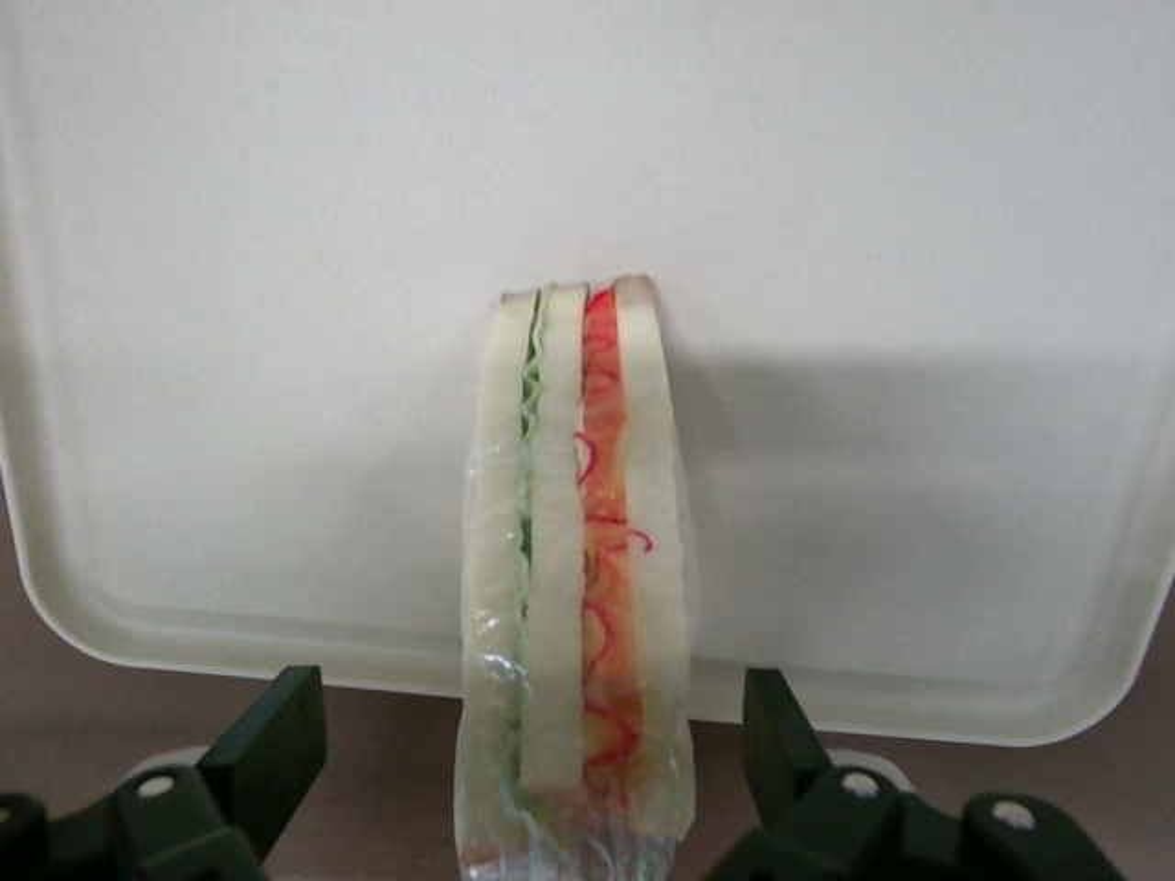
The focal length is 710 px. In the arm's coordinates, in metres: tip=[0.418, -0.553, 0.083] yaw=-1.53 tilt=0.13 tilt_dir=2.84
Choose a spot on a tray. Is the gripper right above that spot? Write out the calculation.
Tray: at (895, 211)
Where the gripper would land: (539, 678)
Gap right in the image: about 0.097 m
Gap up in the image: about 0.104 m
Image right, in the arm's axes = (cos(yaw), sin(yaw)) = (cos(-1.53), sin(-1.53)) = (0.041, -0.999)
Image up, in the arm's axes = (-sin(yaw), cos(yaw)) = (0.999, 0.041)
Move = gap right * image right + gap up * image up = 0.097 * (0.041, -0.999) + 0.104 * (0.999, 0.041) = (0.108, -0.093) m
Goal = tip + move = (0.418, -0.553) + (0.108, -0.093) = (0.526, -0.646) m
Distance to move = sqrt(0.108^2 + (-0.093)^2) = 0.143 m
Lined up (within 0.02 m)? 0.143 >= 0.02, so no
